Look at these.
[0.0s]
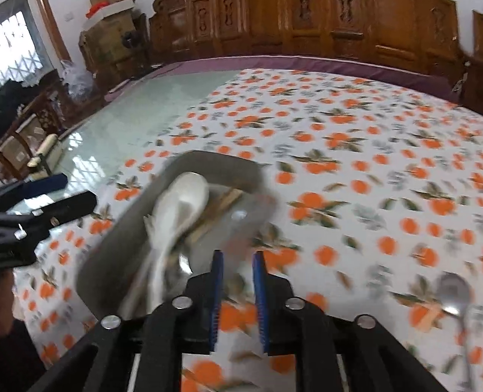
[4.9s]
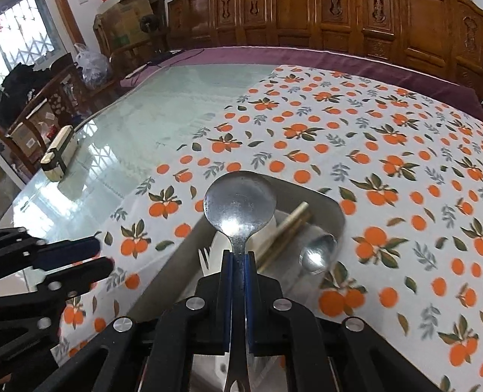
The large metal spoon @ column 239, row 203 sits 13 cm from the camera.
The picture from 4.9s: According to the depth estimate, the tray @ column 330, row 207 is 21 cm from the camera.
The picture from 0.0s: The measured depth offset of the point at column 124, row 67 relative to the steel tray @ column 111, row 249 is 124 cm.
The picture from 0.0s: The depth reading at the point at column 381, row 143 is 30 cm.
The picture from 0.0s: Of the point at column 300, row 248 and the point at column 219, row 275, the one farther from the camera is the point at column 300, row 248.
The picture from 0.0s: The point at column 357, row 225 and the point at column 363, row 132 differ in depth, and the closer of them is the point at column 357, row 225.
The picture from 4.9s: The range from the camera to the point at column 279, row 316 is 7 cm.
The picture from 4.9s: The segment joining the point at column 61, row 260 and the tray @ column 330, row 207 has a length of 23 cm.
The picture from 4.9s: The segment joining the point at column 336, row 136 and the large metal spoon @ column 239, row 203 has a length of 27 cm.
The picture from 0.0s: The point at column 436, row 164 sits 25 cm from the camera.
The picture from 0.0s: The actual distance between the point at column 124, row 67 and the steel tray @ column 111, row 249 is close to 181 cm.
